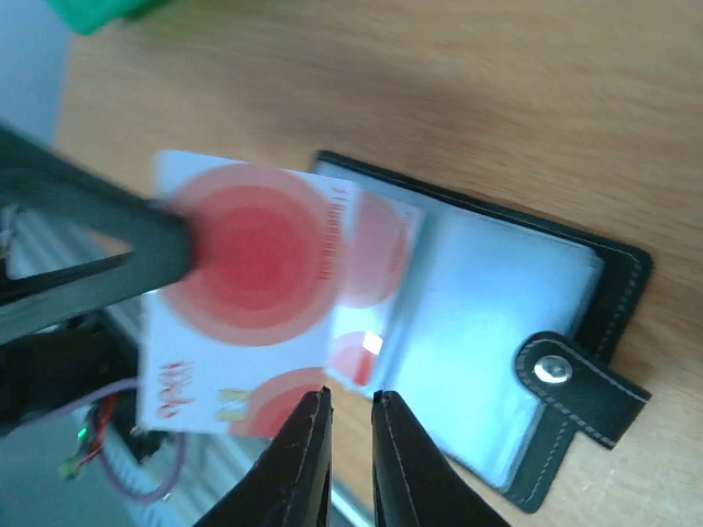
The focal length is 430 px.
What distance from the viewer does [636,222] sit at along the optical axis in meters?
0.141

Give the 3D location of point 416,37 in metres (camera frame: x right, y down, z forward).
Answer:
(0.031, -0.100, 0.192)

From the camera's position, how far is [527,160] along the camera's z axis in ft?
0.533

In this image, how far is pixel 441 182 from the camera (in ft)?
0.606

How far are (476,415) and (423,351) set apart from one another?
0.103 ft

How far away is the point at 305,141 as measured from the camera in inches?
9.24

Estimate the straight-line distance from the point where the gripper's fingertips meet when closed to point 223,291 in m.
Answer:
0.051

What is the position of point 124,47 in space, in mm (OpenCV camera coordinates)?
(-194, -185, 371)

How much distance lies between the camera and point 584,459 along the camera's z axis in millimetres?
150

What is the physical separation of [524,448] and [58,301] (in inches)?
6.09

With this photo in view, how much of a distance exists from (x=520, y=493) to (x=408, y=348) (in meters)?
0.067

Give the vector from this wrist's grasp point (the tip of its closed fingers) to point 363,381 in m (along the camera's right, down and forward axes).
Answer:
(0.006, 0.021, 0.102)

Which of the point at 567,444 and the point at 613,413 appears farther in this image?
the point at 567,444

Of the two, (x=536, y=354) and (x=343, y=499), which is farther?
(x=343, y=499)

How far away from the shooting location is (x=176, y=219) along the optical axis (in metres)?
0.113

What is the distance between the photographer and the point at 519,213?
163 millimetres

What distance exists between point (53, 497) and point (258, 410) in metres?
0.484

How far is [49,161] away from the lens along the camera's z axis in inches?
4.18

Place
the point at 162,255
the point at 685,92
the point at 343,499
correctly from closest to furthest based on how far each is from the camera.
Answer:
the point at 162,255 → the point at 685,92 → the point at 343,499

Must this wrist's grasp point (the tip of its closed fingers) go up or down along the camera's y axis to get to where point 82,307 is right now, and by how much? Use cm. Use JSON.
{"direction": "up", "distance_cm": 2.2}

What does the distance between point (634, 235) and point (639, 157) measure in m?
0.026

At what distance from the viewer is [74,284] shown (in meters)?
0.108

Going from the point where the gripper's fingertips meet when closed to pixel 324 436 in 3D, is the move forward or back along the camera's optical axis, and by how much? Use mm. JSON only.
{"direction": "back", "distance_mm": 19}

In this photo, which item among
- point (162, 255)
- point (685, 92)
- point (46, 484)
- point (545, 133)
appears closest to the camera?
point (162, 255)

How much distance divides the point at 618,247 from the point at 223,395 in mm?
135

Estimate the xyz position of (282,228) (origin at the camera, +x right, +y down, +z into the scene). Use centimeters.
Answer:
(-1.8, -0.9, 11.9)
